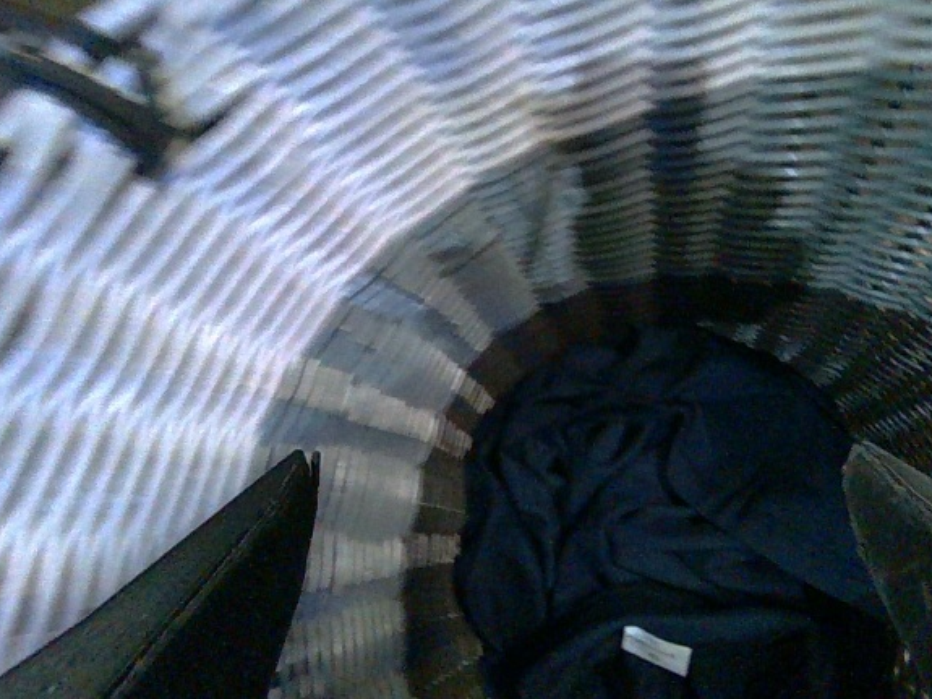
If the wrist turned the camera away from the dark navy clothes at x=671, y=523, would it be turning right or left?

left

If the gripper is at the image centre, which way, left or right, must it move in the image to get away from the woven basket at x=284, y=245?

right

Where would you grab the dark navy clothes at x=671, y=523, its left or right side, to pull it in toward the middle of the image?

left

